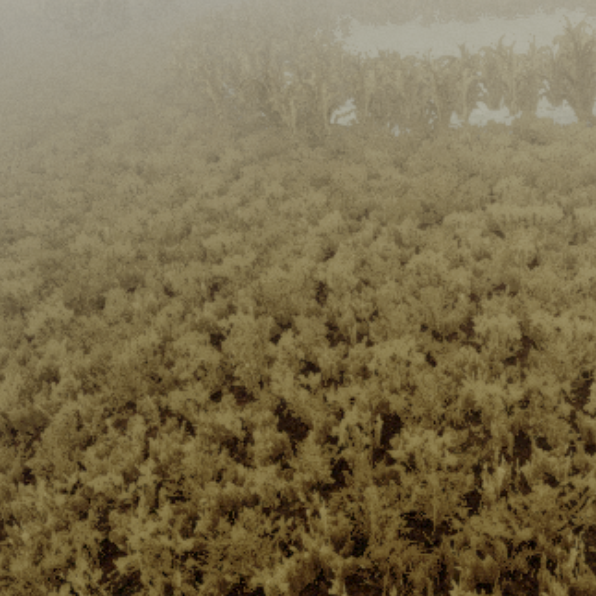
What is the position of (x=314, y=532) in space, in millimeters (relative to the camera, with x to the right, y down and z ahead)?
(209, 2016, 5775)

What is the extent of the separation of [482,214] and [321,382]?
13.3ft

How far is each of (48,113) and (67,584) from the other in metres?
18.7

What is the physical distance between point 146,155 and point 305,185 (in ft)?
19.7

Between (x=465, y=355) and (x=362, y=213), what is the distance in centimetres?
460

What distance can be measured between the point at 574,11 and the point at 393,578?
23449 mm

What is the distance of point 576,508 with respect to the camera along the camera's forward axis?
4.68m

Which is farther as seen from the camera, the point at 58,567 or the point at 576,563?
the point at 58,567

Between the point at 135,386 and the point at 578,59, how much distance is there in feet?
34.5

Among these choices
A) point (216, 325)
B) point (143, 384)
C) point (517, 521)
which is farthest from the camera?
point (216, 325)

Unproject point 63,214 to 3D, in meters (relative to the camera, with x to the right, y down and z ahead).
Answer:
(-4.70, -1.82, 13.12)

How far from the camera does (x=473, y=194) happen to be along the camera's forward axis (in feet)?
31.9

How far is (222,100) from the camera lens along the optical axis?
1599 cm

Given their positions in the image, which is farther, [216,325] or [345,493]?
[216,325]

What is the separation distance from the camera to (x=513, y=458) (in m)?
5.87

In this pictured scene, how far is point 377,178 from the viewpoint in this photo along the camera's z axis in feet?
37.0

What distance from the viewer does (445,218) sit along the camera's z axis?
913cm

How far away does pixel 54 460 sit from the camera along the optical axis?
700 centimetres

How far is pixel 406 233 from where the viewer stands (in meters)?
9.17

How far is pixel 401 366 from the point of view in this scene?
6743 millimetres

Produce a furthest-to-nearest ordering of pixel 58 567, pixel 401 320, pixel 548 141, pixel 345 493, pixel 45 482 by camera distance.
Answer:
pixel 548 141 > pixel 401 320 > pixel 45 482 > pixel 58 567 > pixel 345 493

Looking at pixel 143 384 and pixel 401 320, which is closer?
pixel 401 320
